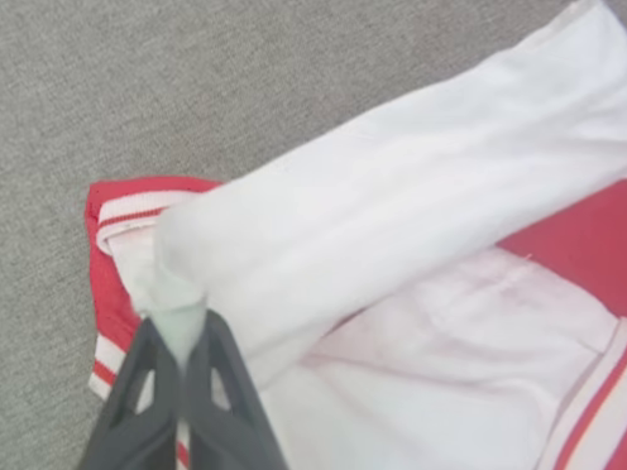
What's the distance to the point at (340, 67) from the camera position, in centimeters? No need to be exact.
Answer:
It's roughly 25cm from the lens.
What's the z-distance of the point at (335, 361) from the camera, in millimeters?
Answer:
It's about 199mm away.
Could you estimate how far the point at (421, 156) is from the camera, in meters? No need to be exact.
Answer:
Its depth is about 0.17m.
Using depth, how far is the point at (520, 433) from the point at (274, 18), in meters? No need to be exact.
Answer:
The distance is about 0.18m.
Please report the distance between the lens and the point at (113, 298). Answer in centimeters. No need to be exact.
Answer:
Around 19cm.
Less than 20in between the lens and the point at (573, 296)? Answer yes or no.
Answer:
Yes
